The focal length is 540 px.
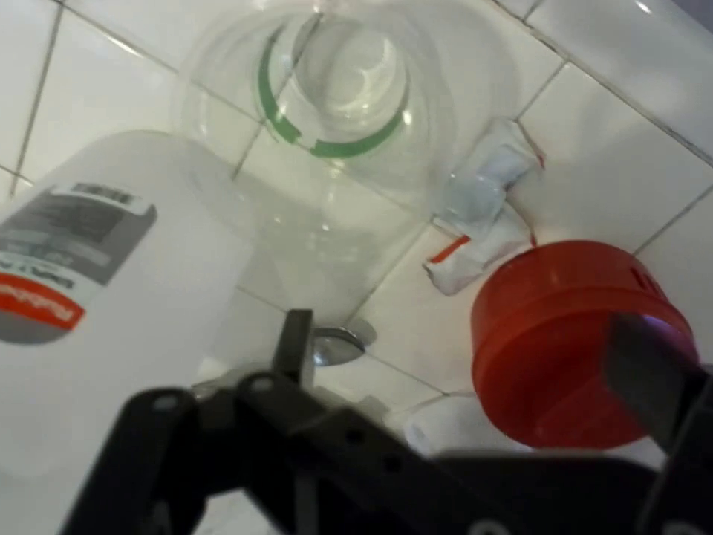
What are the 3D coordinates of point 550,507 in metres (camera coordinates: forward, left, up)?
(0.084, -0.030, -0.037)

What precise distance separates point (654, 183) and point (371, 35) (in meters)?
0.171

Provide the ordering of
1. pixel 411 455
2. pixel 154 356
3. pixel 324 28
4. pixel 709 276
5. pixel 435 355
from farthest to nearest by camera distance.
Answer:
pixel 435 355 > pixel 709 276 > pixel 324 28 > pixel 154 356 > pixel 411 455

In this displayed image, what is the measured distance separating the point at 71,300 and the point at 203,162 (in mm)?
148

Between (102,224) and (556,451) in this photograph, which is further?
(102,224)

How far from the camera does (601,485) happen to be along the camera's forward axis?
88 millimetres

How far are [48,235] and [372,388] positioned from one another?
260mm

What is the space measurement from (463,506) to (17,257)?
18.0cm

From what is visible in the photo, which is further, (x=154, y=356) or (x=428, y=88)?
(x=428, y=88)

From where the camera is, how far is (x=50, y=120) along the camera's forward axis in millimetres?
308

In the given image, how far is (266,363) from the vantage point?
402mm

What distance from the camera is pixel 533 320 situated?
0.280m

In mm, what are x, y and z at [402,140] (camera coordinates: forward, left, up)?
(294, -25, 69)

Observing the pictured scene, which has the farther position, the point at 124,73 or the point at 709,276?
the point at 709,276

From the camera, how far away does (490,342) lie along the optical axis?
11.72 inches

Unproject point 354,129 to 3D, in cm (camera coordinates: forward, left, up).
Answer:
(29.3, 0.1, 7.4)

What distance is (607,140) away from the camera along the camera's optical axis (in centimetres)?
28.3

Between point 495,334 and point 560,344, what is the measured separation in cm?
3.3

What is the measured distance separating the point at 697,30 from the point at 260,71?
0.209m

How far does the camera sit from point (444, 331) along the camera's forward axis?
369 millimetres

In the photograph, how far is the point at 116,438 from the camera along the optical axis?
0.097 m

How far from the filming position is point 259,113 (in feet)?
0.961

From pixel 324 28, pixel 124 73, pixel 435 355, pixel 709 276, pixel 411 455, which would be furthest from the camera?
pixel 435 355
